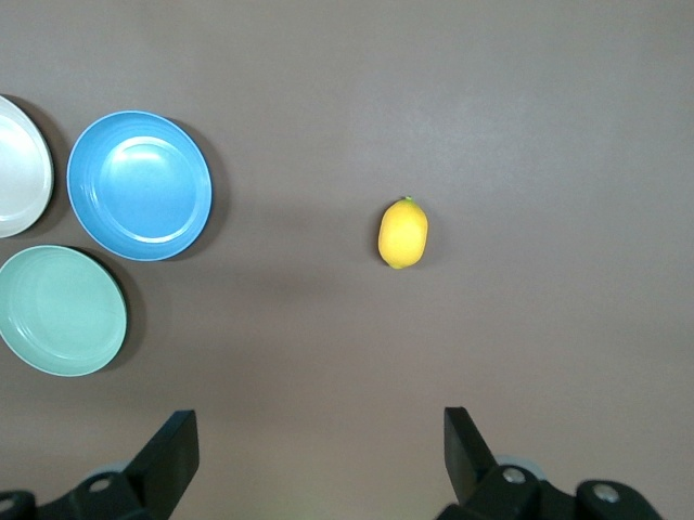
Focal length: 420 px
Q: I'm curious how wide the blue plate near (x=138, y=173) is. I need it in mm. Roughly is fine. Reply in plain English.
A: I'd estimate 197mm.
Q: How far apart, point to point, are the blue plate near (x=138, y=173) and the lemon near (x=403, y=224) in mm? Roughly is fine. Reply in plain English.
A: 368mm
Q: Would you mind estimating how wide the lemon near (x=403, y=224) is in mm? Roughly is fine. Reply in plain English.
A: The lemon near (x=403, y=224): about 59mm.
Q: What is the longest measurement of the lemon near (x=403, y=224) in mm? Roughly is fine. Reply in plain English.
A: It's about 89mm long.
